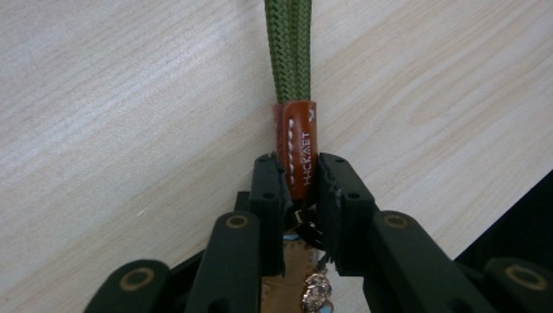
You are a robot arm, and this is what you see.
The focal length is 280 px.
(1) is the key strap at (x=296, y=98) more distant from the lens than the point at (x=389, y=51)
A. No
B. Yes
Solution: A
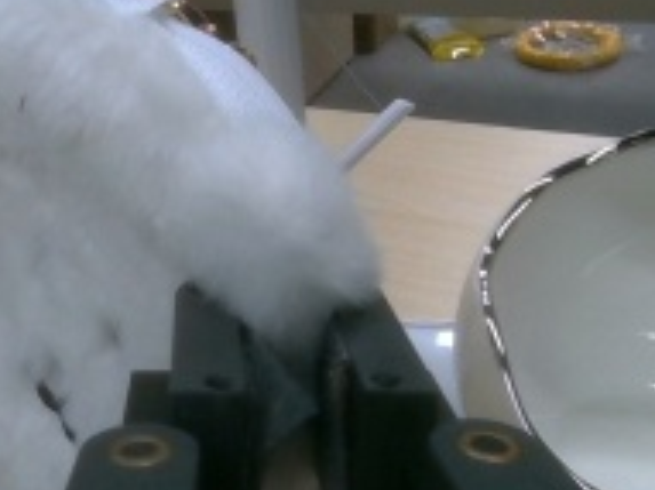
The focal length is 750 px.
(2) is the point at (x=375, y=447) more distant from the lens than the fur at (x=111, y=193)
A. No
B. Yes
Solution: A
